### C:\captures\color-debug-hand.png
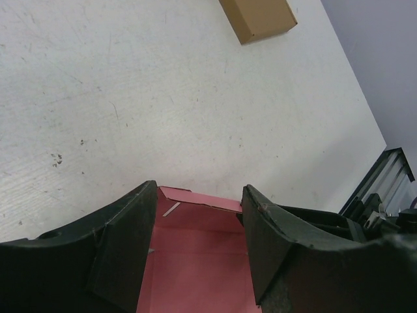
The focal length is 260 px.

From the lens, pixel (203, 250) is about 10.8 inches away.
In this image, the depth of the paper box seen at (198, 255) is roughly 10.7 inches.
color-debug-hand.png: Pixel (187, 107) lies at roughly 12.1 inches from the camera.
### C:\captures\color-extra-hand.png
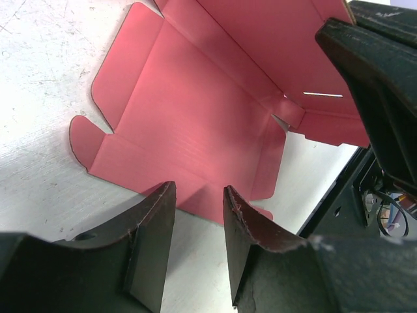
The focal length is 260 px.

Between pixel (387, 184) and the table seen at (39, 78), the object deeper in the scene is pixel (387, 184).
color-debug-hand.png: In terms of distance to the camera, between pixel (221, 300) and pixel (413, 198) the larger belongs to pixel (413, 198).
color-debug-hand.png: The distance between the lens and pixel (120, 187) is 9.6 inches.
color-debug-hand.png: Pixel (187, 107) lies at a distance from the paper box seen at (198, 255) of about 6.6 inches.
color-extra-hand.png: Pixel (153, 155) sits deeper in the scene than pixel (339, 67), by 1.2 inches.
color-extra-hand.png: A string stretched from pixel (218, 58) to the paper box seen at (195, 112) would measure 1.8 inches.
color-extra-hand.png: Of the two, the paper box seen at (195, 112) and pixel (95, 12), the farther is the paper box seen at (195, 112).
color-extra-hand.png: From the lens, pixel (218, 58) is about 7.2 inches away.
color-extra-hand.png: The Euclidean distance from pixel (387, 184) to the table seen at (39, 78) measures 17.4 inches.
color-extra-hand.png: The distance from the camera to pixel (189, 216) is 6.5 inches.
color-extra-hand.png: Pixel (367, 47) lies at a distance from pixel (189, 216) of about 5.1 inches.
